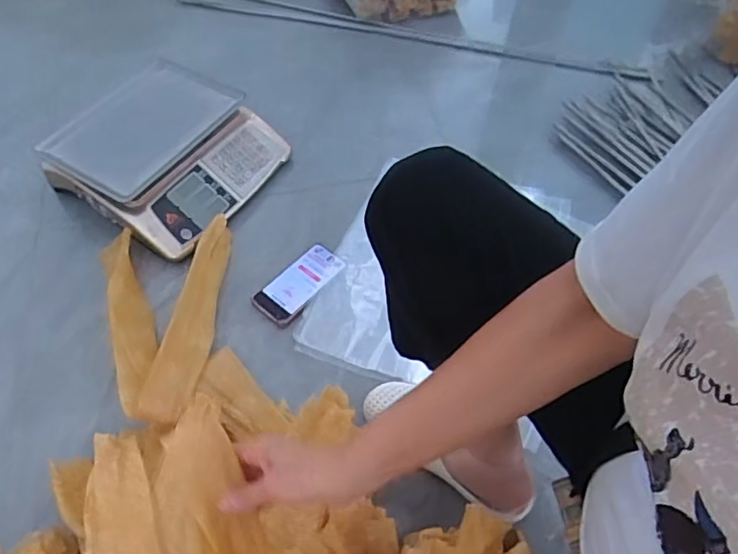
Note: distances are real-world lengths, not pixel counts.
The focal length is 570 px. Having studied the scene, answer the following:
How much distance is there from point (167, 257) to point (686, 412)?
2.695ft

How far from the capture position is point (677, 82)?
1.205 metres

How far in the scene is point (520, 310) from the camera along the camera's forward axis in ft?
1.419

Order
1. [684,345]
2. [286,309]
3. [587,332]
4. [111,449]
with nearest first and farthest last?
[684,345]
[587,332]
[111,449]
[286,309]

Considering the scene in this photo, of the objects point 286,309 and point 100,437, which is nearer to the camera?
point 100,437

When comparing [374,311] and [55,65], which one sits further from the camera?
[55,65]

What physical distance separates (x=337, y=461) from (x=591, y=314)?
22.1cm

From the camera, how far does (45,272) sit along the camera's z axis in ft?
3.066

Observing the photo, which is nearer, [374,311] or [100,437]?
[100,437]

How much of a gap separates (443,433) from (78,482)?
1.628 feet

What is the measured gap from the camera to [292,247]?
99.9 centimetres

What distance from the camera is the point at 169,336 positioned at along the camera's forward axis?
0.795 m

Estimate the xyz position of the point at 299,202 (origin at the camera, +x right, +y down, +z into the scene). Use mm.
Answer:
(-130, -138, 1046)

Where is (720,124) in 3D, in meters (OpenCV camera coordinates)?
(0.172, -0.075, 0.292)

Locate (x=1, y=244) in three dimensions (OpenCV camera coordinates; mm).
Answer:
(-647, -58, 956)

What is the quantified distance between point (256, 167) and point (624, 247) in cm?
79.2

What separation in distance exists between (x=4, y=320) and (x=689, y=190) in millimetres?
905

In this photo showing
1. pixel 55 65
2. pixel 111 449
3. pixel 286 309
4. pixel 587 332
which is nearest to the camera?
pixel 587 332

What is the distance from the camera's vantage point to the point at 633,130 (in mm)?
1119

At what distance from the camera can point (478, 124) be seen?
4.007 ft

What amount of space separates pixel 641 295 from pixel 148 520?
0.551 meters

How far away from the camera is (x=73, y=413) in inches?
33.05

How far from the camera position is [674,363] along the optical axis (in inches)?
11.33
